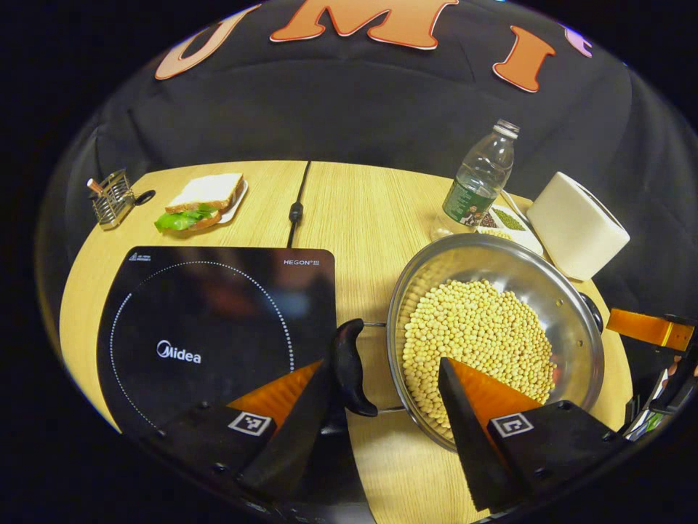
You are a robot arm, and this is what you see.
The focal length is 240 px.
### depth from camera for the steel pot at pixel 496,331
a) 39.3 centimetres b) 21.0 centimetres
b

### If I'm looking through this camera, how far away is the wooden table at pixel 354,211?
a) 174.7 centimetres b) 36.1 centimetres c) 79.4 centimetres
b

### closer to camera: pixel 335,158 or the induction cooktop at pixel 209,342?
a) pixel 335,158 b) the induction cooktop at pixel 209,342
b

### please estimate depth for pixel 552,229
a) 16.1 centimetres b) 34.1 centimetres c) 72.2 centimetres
b

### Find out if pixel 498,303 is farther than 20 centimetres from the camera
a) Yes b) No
a

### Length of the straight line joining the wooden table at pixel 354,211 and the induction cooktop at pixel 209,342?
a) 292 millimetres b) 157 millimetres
a

